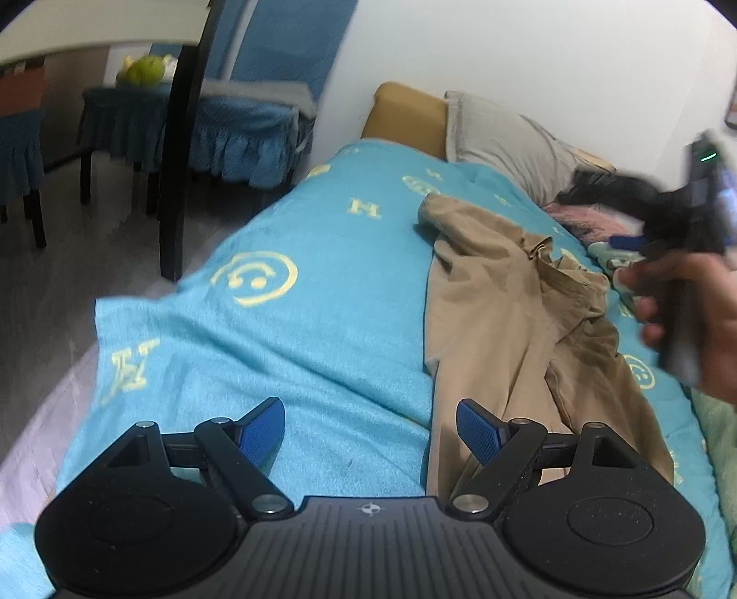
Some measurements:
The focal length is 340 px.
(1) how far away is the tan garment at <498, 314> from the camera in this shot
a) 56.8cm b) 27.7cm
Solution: b
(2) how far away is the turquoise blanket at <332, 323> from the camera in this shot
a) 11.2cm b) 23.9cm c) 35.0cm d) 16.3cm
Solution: b
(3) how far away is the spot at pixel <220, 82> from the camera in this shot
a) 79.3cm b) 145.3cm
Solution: a
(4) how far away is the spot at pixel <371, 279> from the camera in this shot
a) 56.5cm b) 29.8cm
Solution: b
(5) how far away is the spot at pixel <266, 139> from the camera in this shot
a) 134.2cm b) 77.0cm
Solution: b
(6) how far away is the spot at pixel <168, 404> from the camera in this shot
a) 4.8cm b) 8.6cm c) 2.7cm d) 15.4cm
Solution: d
